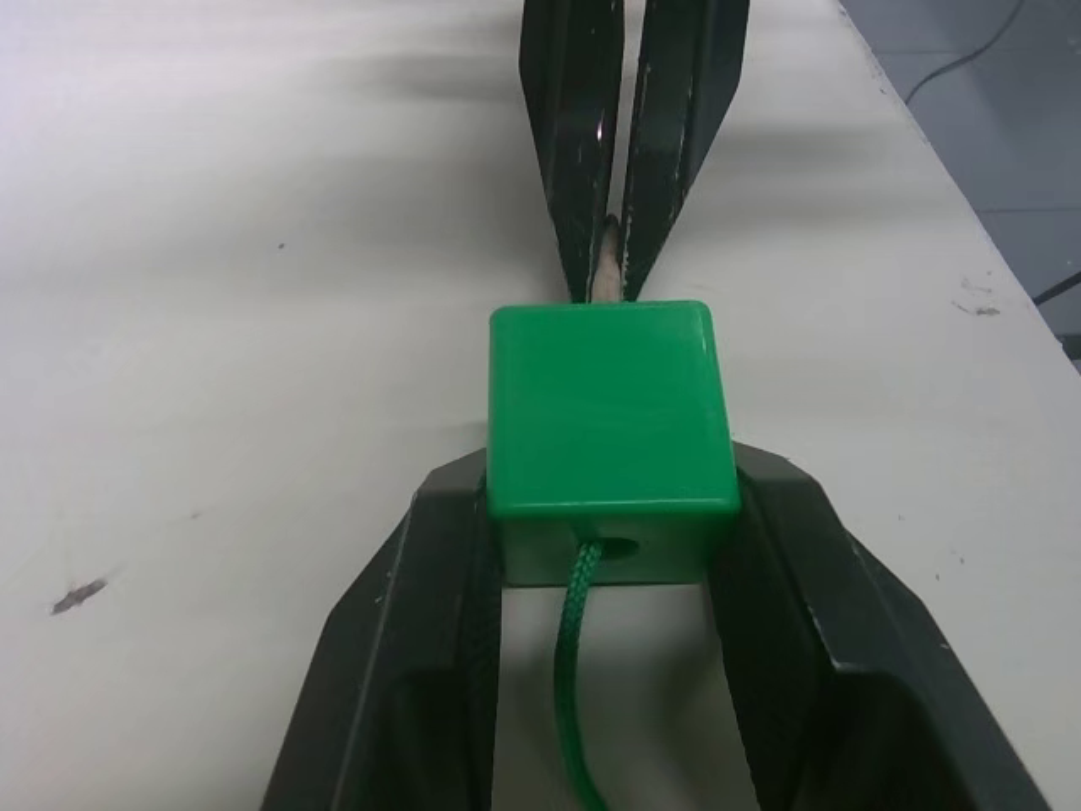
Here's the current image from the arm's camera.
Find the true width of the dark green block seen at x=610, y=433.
0.027 metres.
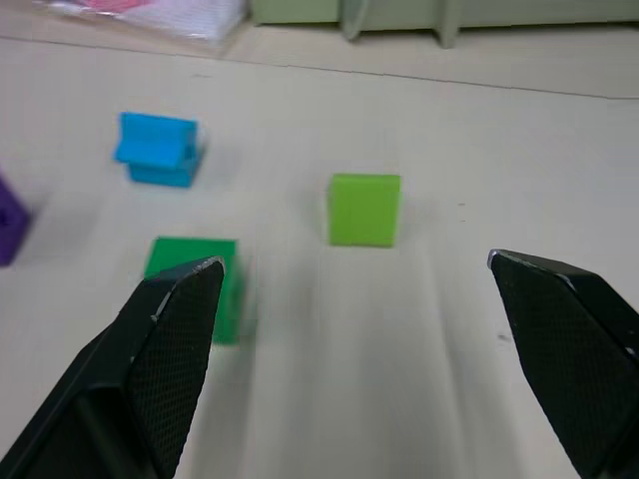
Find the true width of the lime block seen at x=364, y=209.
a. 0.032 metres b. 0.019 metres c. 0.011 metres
a
